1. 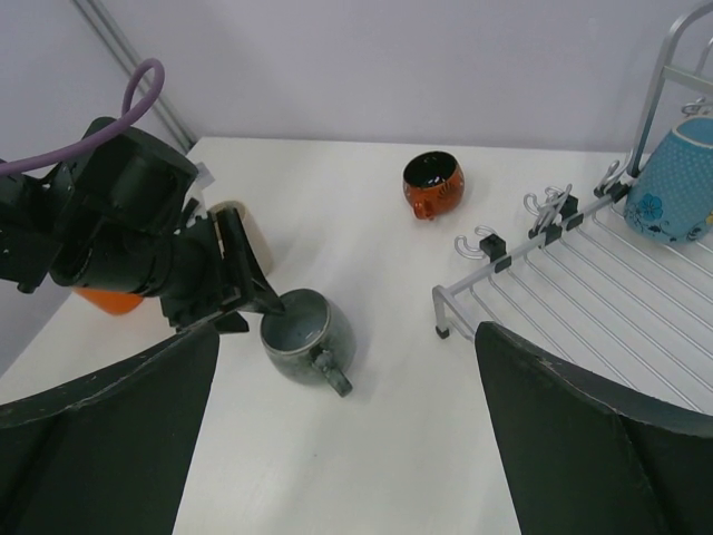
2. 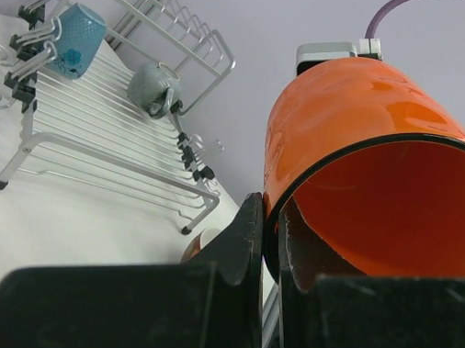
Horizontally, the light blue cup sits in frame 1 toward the right.
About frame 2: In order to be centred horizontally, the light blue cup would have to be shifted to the right.
